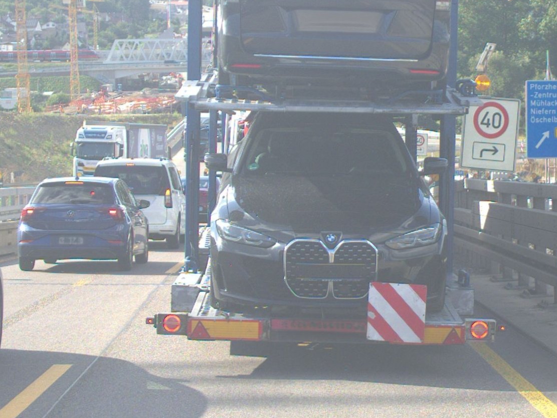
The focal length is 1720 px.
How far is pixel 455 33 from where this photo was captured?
1276 cm

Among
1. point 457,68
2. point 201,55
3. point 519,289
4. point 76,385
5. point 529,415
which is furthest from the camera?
point 519,289

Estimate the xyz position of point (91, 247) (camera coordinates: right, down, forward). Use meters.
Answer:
(-2.77, 0.57, 25.52)

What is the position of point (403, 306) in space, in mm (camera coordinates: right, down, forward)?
(907, 698, 12412)

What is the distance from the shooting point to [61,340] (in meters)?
15.4

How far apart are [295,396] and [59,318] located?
624 centimetres

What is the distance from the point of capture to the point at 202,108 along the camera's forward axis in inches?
526

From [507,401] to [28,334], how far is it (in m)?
5.73

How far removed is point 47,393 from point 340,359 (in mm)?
2798

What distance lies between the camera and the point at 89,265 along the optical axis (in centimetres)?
2742

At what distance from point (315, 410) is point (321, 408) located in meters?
0.14

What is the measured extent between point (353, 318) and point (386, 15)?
2.58 metres

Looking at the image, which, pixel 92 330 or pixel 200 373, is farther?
pixel 92 330

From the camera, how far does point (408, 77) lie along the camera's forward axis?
1302 centimetres

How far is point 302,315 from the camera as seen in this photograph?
555 inches

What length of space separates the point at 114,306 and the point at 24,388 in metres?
6.81

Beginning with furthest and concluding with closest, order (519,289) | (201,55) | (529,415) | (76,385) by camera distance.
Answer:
(519,289) > (201,55) > (76,385) > (529,415)

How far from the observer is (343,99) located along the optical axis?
14011 mm

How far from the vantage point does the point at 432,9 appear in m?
12.9

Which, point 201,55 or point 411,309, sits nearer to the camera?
point 411,309

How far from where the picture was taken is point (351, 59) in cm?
1302

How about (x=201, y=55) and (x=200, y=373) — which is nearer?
(x=200, y=373)

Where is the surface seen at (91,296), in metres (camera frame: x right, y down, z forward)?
(-2.21, 1.03, 20.38)
